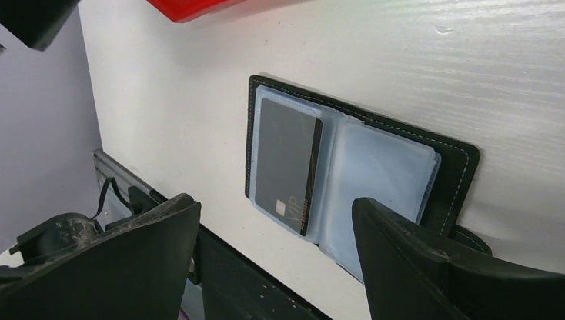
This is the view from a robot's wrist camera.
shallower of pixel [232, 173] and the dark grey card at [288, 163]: The dark grey card at [288, 163]
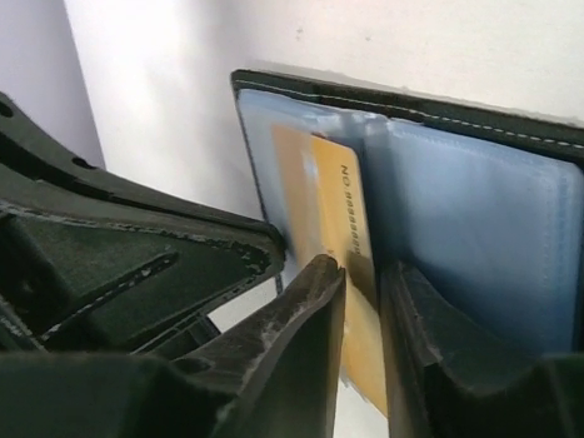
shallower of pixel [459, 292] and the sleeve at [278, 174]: Pixel [459, 292]
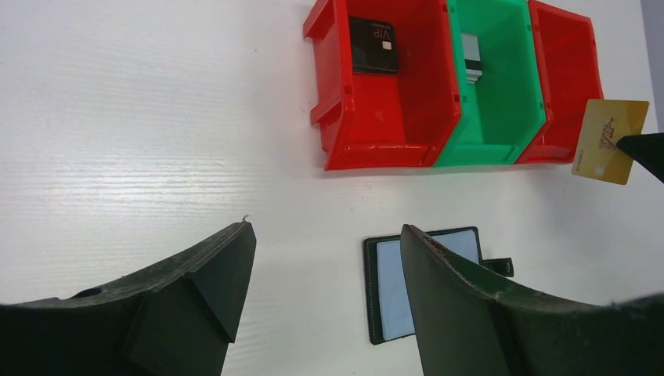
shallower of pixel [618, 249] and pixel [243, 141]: Pixel [243, 141]
